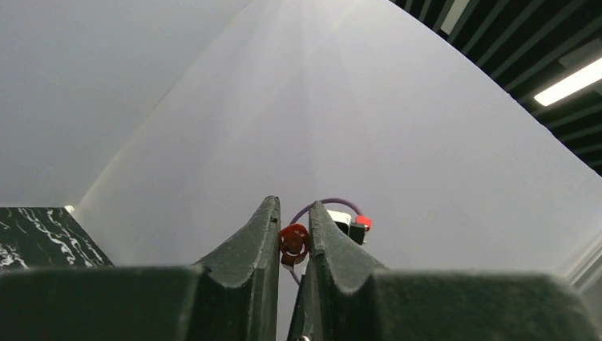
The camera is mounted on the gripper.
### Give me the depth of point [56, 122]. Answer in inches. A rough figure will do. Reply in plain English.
The z-distance from the camera to point [56, 122] is 29 in.

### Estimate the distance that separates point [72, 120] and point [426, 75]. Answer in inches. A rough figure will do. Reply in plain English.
Going straight from point [72, 120] to point [426, 75] covers 32 in.

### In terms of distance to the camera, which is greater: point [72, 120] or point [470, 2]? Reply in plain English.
For point [72, 120] versus point [470, 2], the deeper object is point [470, 2].

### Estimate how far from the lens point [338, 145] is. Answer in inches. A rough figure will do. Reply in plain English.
Point [338, 145] sits 34 in from the camera.

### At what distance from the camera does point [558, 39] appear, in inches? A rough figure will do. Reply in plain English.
The z-distance from the camera to point [558, 39] is 94 in.

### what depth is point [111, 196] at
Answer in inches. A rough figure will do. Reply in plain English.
In camera coordinates, point [111, 196] has a depth of 37 in.

